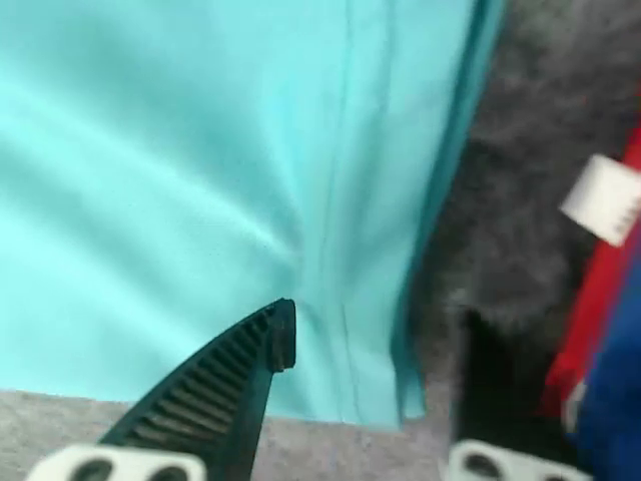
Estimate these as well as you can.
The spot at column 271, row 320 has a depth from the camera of 0.12 metres.
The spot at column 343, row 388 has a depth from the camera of 0.13 metres.
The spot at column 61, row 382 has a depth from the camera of 0.15 metres.
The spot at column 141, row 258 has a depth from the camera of 0.12 metres.
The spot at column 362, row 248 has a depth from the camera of 0.11 metres.
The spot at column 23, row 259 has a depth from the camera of 0.12 metres.
